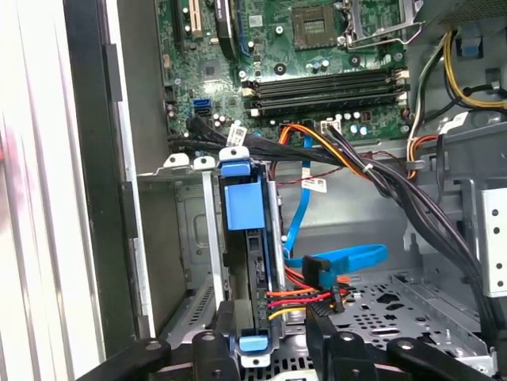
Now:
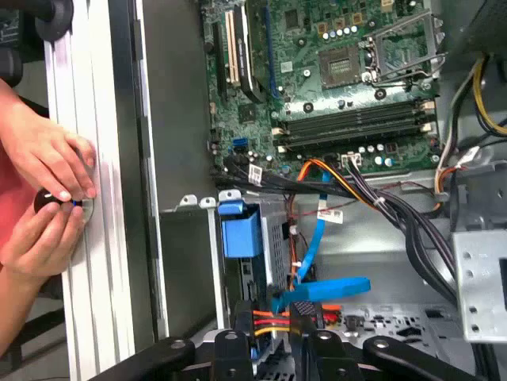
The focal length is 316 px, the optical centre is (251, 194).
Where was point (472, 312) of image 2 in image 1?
[498, 268]
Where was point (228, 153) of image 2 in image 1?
[186, 116]
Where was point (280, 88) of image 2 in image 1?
[250, 44]
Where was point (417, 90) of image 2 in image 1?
[390, 59]
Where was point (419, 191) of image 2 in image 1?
[388, 161]
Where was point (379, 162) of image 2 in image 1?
[354, 130]
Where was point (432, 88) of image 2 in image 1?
[403, 58]
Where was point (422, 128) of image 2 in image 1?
[398, 97]
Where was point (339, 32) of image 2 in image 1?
out of view
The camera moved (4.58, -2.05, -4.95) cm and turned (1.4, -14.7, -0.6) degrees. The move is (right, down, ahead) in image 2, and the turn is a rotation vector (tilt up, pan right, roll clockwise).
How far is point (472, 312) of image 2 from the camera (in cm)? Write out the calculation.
Match in image 1: (498, 268)
Lens distortion: small
Without the rotation = (498, 268) rotated by (-1.4, 14.7, 0.6) degrees = (668, 304)
Disparity in x = 668 - 472 = 196 px
Pixels from centre = 668 - 251 = 417 px
Depth = (focal length * move right - pixels from centre * move ahead) / disparity = (316 * 4.58 - 417 * (-4.95)) / 196 = (1447.28 - (-2064.15)) / 196 = 3511.43 / 196 = 17.9 cm
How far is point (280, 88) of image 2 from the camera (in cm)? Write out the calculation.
Match in image 1: (250, 44)
Lens distortion: small
Without the rotation = (250, 44) rotated by (-1.4, 14.7, 0.6) degrees = (334, 49)
Disparity in x = 334 - 280 = 54 px
Pixels from centre = 334 - 251 = 83 px
Depth = (focal length * move right - pixels from centre * move ahead) / disparity = (316 * 4.58 - 83 * (-4.95)) / 54 = (1447.28 - (-410.85)) / 54 = 1858.13 / 54 = 34.4 cm
